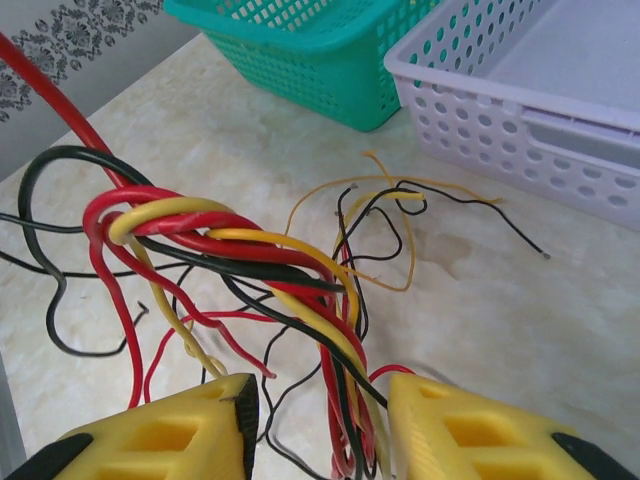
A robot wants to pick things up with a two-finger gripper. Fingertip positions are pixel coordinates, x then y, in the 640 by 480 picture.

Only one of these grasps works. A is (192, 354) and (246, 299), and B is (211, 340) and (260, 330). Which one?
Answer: B

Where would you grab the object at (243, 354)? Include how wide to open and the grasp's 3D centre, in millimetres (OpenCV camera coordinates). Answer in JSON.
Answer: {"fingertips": [[212, 380], [268, 320]], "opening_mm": 48, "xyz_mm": [-49, 65, 242]}

